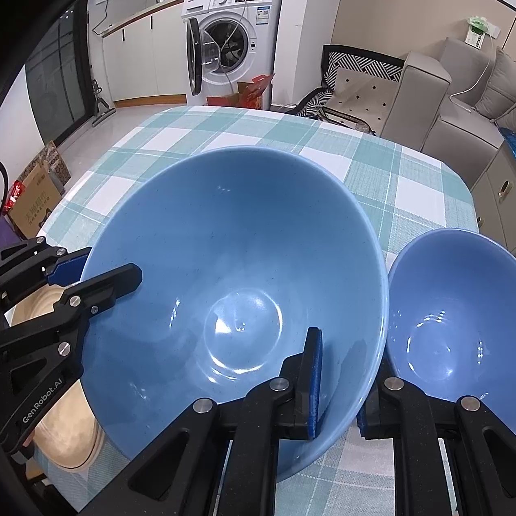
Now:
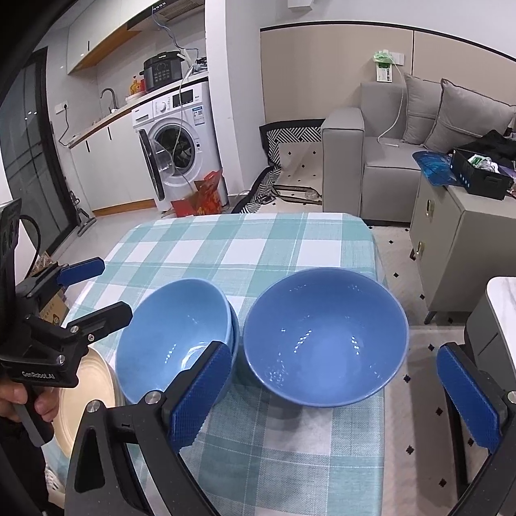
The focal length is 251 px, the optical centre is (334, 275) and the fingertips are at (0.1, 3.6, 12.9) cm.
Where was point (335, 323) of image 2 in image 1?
[463, 312]
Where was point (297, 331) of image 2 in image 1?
[418, 311]
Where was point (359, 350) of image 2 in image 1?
[483, 355]
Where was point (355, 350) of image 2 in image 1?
[478, 354]
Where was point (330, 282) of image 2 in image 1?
[470, 252]
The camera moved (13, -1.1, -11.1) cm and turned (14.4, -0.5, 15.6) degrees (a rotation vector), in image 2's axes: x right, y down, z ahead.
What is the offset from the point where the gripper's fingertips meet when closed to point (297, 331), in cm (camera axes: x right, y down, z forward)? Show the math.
In image 1: (418, 311)
Lens distortion: small
Without the rotation = (418, 311) rotated by (-14.4, 0.5, -15.6) degrees = (441, 352)
Parallax in x = 441 - 297 = 144 px
Pixels from centre = 441 - 334 = 107 px
Depth = (focal length · move right - pixels from centre · move ahead) / parallax = (251 · 13 - 107 · (-11.1)) / 144 = (3263 - (-1187.7)) / 144 = 4450.7 / 144 = 30.9 cm
Right of the camera ≈ -4.7 cm
Down from the camera ≈ 7.2 cm
Offset = (right, down, depth) - fingertips = (-4.7, 7.2, 30.9) - (0.1, 3.6, 12.9) = (-4.8, 3.6, 18.0) cm
If I closed now, would that point be between the fingertips? no
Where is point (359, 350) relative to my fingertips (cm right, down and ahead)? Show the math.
In image 1: (483, 355)
Lens distortion: too large to triangulate
Estimated depth ≈ 28.9 cm
Right of the camera ≈ 3.0 cm
Down from the camera ≈ 9.0 cm
Offset = (right, down, depth) - fingertips = (3.0, 9.0, 28.9) - (0.1, 3.6, 12.9) = (2.9, 5.4, 16.0) cm
If I closed now, would that point be between the fingertips? no
